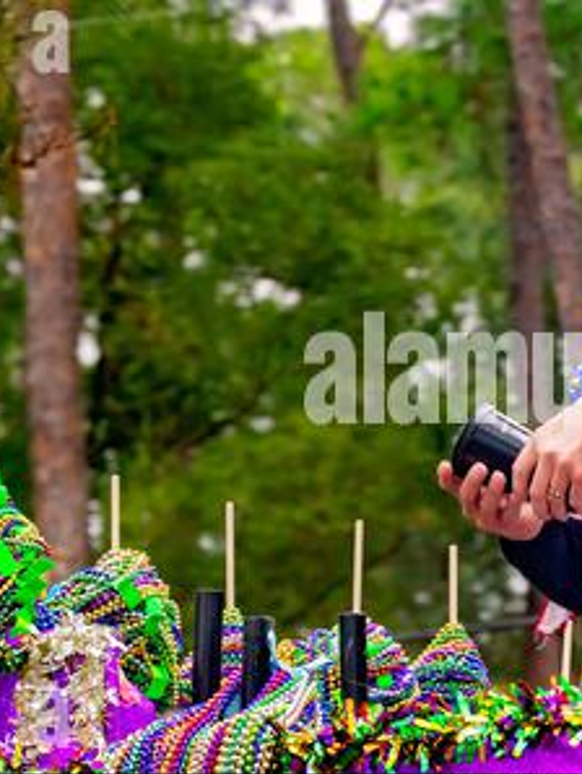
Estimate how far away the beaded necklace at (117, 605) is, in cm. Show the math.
Edges: (52, 586), (177, 700)
Physical size: about 27.7 cm
Size in pixels = sqrt((177 - 52)^2 + (700 - 586)^2) = 169 px
Focal length: about 3980 px
Depth = focal length * physical size / size in pixels = 3980 * 27.7 / 169 = 652.3 cm
